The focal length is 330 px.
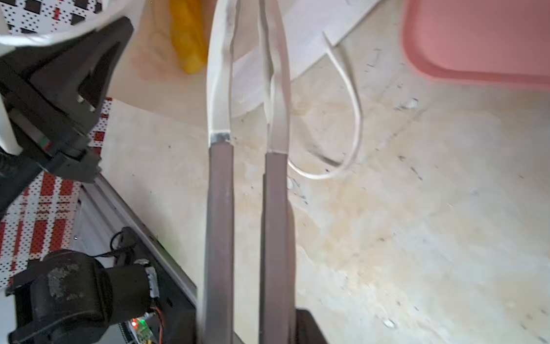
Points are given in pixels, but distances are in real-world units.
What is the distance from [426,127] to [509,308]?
0.11 m

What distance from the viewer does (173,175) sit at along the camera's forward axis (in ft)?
1.38

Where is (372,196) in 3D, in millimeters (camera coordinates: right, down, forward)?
(70, 16, 253)

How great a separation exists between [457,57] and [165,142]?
346 millimetres

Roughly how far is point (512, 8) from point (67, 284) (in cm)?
41.9

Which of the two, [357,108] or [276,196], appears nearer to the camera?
[276,196]

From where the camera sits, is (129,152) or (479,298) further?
(129,152)

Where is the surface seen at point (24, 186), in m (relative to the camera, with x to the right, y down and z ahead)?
(-0.166, 0.009, 0.203)

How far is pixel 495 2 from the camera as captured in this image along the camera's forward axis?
20.5cm

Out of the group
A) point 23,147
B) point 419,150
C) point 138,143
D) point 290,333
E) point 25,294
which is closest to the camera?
point 290,333

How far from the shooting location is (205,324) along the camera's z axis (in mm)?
73

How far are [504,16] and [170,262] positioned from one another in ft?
1.27

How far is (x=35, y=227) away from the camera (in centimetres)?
59.6

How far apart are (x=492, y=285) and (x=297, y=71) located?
0.657 ft

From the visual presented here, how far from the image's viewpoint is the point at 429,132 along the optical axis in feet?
0.75

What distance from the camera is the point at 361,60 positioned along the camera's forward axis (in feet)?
0.86

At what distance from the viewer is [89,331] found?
335mm

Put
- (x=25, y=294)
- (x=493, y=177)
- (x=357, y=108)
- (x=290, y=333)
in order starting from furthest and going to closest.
(x=25, y=294) → (x=357, y=108) → (x=493, y=177) → (x=290, y=333)

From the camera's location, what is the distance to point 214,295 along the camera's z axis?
0.246 ft

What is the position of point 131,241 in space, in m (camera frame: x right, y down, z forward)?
(-0.208, 0.092, 0.462)

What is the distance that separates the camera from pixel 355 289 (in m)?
0.26

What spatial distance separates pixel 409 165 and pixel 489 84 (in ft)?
0.21

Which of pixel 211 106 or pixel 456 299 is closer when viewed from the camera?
pixel 211 106
